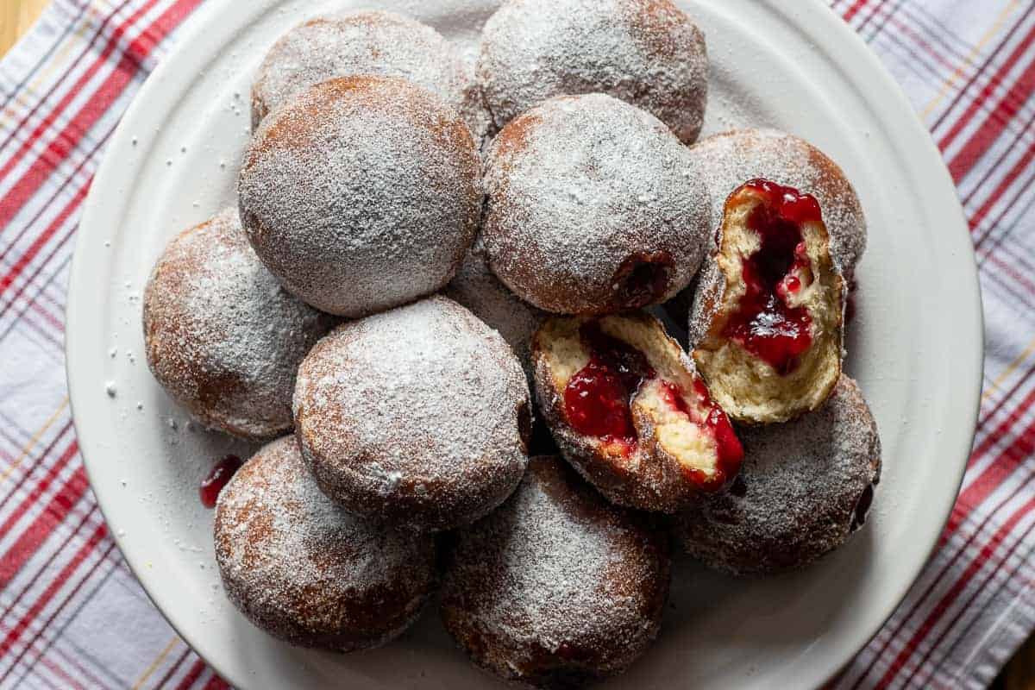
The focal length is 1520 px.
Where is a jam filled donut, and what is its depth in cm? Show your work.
Position in the image: (769, 306)
Edge pixels: (765, 422), (773, 182)
Apparent span = √((773 - 765)² + (422 - 182)²) = 240 px
Real span ≈ 7.8 cm
Distance from the camera = focal length × real span / apparent span = 1520 × 7.8 / 240 = 49.4 cm
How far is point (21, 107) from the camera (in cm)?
62.0
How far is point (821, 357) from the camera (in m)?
0.495
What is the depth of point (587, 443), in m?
0.494
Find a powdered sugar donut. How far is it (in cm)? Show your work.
Position in the image: (362, 195)
Edge pixels: (248, 234), (476, 151)
Apparent span = √((476 - 248)² + (234 - 151)²) = 243 px
Real span ≈ 7.7 cm
Distance from the camera = focal length × real span / apparent span = 1520 × 7.7 / 243 = 48.2 cm
